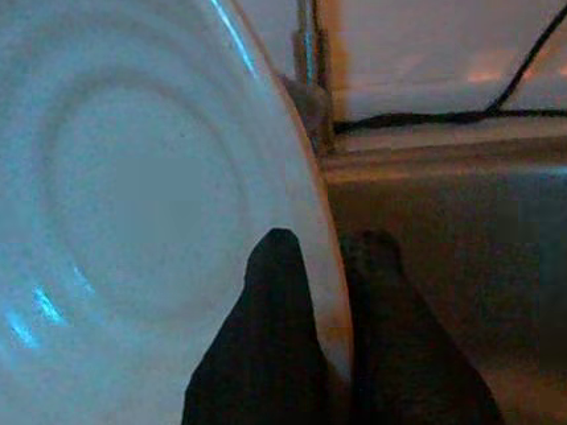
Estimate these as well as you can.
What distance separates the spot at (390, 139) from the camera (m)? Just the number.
0.428

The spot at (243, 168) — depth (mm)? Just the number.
114

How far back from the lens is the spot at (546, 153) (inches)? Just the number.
14.5

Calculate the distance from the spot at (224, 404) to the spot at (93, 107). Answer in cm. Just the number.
9.9

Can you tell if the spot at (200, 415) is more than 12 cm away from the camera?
No

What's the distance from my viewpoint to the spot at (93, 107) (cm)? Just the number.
13.5

